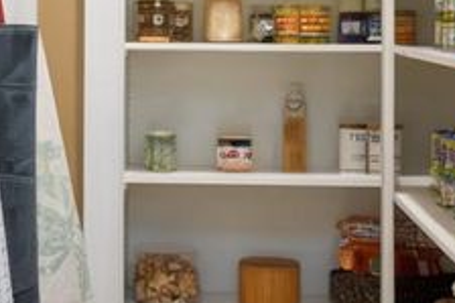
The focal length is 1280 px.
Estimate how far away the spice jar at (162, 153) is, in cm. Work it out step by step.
Opposite edges: (160, 129), (160, 173)
Physical span ≈ 11.0 cm
Span in pixels = 173 - 129 = 44 px
Distance = focal length * physical span / span in pixels = 1280 * 11.0 / 44 = 320.0 cm
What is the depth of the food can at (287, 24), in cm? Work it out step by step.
Opposite edges: (287, 4), (287, 43)
Physical span ≈ 9.7 cm
Span in pixels = 43 - 4 = 39 px
Distance = focal length * physical span / span in pixels = 1280 * 9.7 / 39 = 318.4 cm
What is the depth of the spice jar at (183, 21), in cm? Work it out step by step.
Opposite edges: (182, 1), (182, 42)
Physical span ≈ 10.2 cm
Span in pixels = 42 - 1 = 41 px
Distance = focal length * physical span / span in pixels = 1280 * 10.2 / 41 = 318.4 cm
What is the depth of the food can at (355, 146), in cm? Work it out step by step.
Opposite edges: (353, 124), (352, 173)
Physical span ≈ 12.5 cm
Span in pixels = sqrt((353 - 352)^2 + (173 - 124)^2) = 49 px
Distance = focal length * physical span / span in pixels = 1280 * 12.5 / 49 = 326.5 cm
